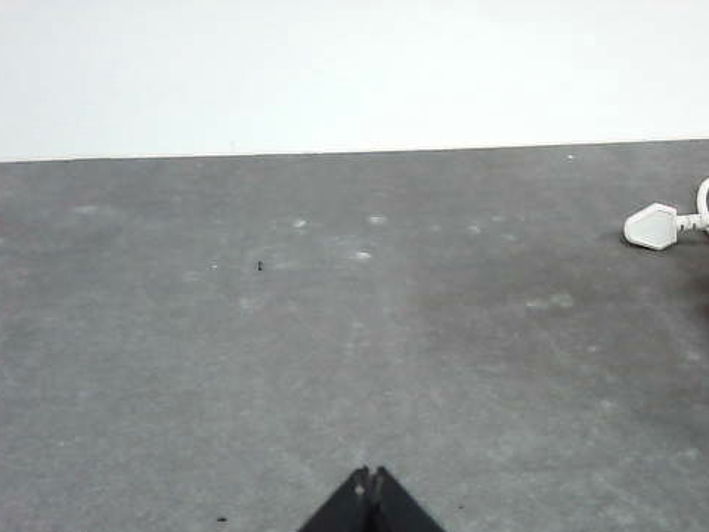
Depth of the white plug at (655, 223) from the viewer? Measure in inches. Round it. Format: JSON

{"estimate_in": 20}

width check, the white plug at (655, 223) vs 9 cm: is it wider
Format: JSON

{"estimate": false}

